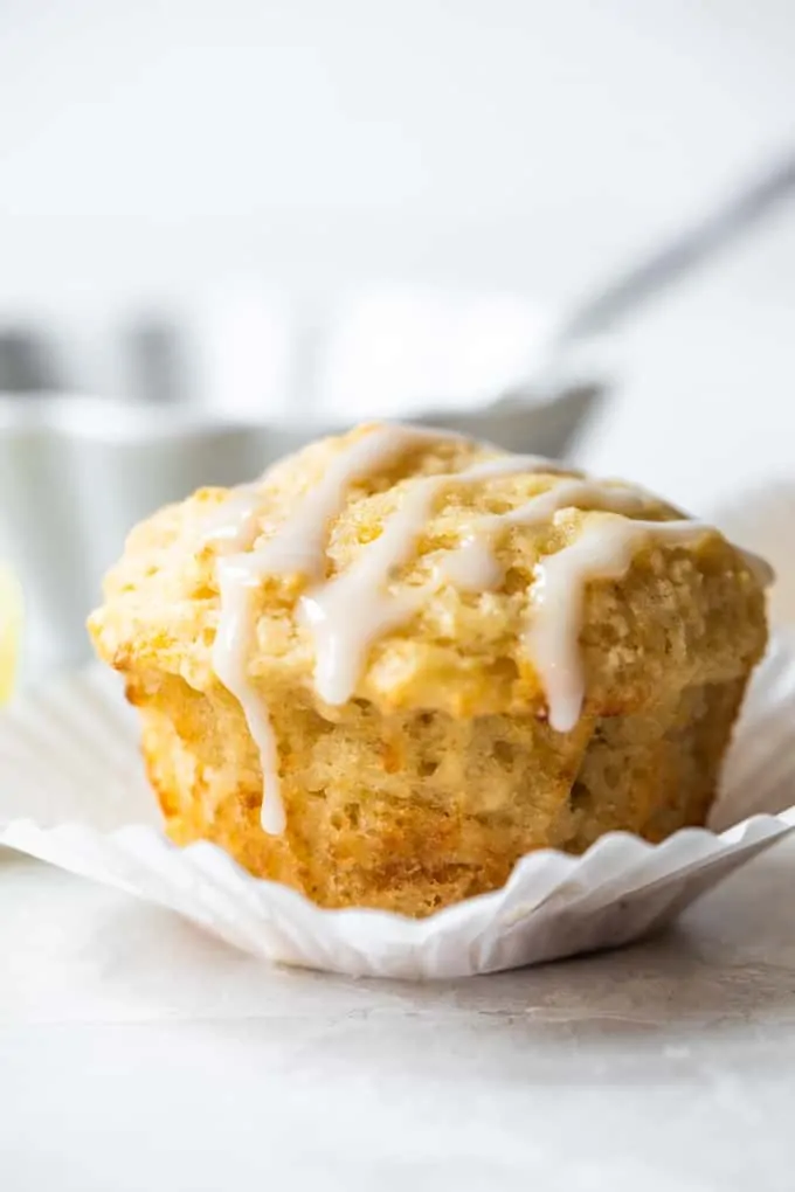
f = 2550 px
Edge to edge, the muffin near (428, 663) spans 7 cm.
